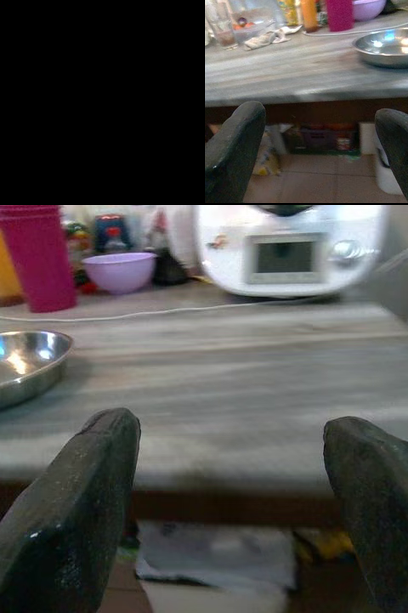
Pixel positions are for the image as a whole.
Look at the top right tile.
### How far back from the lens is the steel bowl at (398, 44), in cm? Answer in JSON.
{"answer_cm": 30.4}

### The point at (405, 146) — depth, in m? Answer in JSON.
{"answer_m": 0.071}

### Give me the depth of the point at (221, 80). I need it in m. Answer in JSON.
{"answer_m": 0.371}

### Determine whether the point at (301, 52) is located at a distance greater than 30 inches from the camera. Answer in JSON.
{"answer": false}

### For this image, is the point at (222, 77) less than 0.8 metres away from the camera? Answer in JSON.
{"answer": true}

